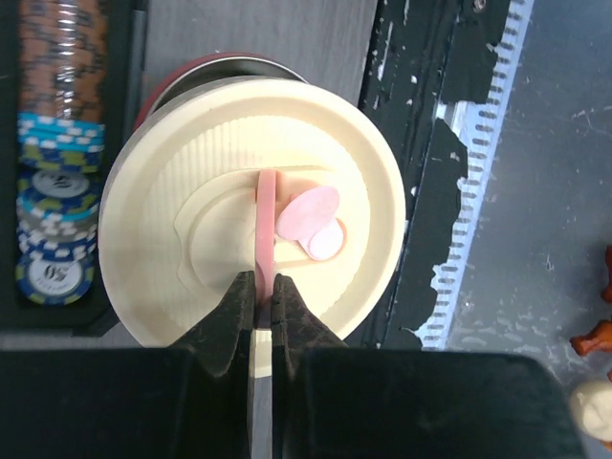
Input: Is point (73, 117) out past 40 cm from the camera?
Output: No.
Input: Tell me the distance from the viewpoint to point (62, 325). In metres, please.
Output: Around 0.23 m.
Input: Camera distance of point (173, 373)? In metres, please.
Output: Around 0.03 m.
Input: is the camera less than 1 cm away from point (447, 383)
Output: No.
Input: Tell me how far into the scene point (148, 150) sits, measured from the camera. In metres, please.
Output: Around 0.13 m.
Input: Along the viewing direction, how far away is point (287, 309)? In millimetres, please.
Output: Around 105 mm.
